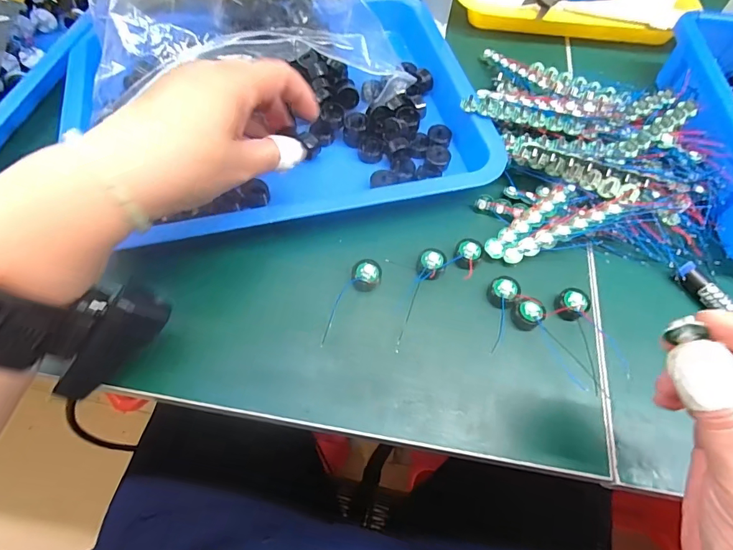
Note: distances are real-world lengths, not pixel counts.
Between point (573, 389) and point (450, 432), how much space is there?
0.286 feet

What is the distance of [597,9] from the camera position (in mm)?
434

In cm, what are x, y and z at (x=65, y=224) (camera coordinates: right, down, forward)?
(-13.2, -2.2, 18.6)

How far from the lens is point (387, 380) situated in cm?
27.5

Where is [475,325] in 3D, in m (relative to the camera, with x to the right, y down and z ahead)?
(0.077, 0.036, 0.298)

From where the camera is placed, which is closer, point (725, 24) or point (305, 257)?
point (305, 257)

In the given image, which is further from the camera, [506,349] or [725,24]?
[725,24]

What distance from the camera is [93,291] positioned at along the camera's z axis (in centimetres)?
23.8

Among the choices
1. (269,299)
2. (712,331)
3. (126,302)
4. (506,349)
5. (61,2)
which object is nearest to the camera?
(712,331)

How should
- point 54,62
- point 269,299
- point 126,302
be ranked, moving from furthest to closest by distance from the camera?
point 54,62 > point 269,299 > point 126,302

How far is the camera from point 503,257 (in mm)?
318

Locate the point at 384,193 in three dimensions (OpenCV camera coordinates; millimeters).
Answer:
(14, -64, 331)

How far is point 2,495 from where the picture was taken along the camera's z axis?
2.220 ft

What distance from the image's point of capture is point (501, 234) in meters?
0.319

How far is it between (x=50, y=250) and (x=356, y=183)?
0.691 feet

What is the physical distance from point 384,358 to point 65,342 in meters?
0.180

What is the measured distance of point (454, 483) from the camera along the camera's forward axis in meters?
0.535

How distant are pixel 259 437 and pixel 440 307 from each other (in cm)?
31.0

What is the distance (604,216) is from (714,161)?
0.099 metres

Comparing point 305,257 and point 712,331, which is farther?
point 305,257

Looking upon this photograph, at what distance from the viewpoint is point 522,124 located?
345 millimetres

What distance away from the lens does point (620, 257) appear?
0.325 meters
